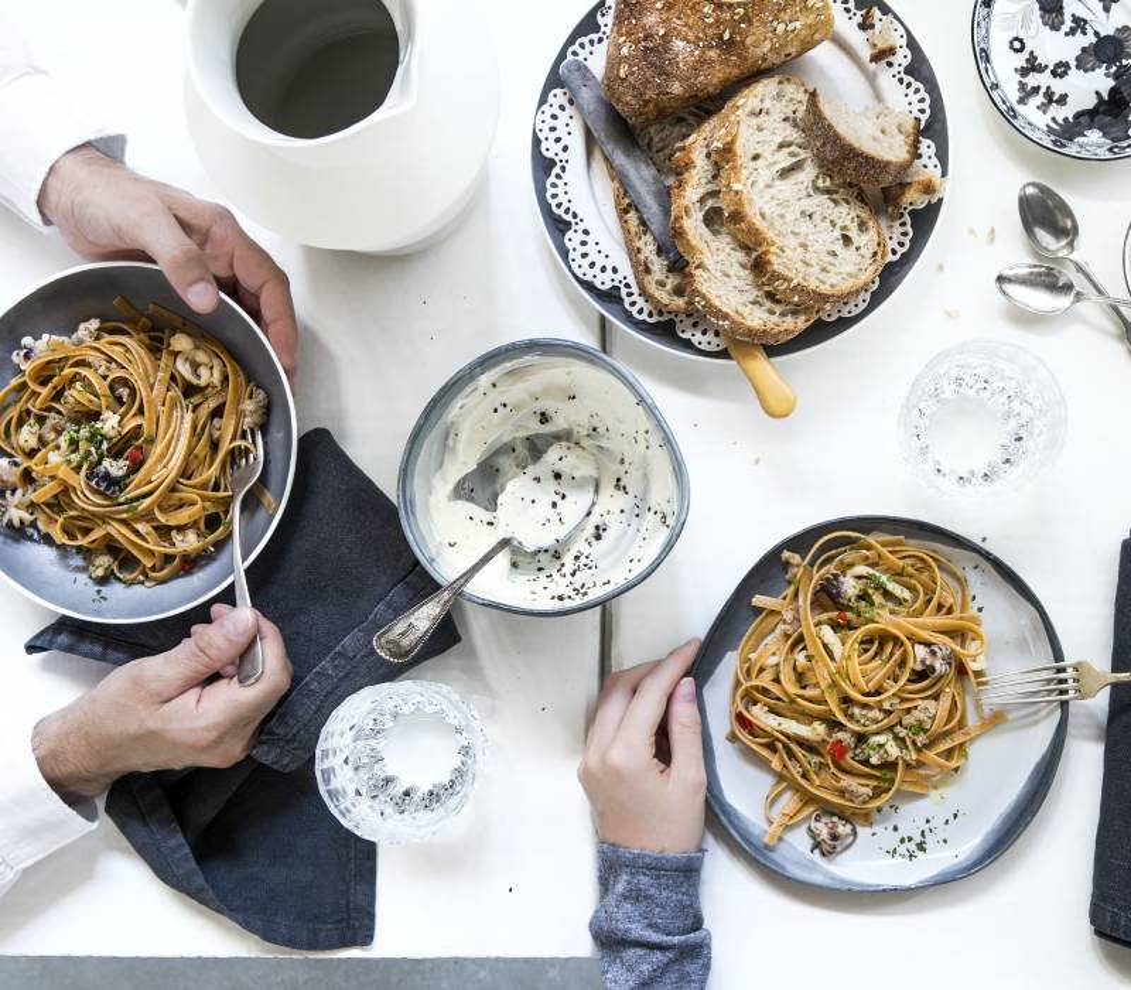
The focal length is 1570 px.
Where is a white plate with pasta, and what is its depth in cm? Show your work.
Location: (877, 706)
Edges: (865, 890), (885, 519)
Span in the image = sqrt((885 - 865)^2 + (890 - 519)^2) = 372 px
True span: about 23.4 cm
Distance from the camera = focal length * true span / span in the image = 1570 * 23.4 / 372 = 98.8 cm
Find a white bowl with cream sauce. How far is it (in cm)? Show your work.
Location: (552, 478)
Edges: (402, 461), (687, 495)
Span in the image = sqrt((687 - 402)^2 + (495 - 461)^2) = 287 px
True span: about 17.6 cm
Distance from the camera = focal length * true span / span in the image = 1570 * 17.6 / 287 = 96.3 cm
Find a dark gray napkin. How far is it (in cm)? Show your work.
Location: (273, 791)
Edges: (231, 918), (341, 451)
Span in the image = sqrt((341 - 231)^2 + (918 - 451)^2) = 480 px
True span: about 30.6 cm
Distance from the camera = focal length * true span / span in the image = 1570 * 30.6 / 480 = 100.1 cm
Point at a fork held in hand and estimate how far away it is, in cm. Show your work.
Location: (239, 490)
Edges: (245, 430), (248, 685)
Span in the image = sqrt((248 - 245)^2 + (685 - 430)^2) = 255 px
True span: about 15.7 cm
Distance from the camera = focal length * true span / span in the image = 1570 * 15.7 / 255 = 96.7 cm
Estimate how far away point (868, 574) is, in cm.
99.4
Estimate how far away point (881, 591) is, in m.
1.00
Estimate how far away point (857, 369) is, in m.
1.02
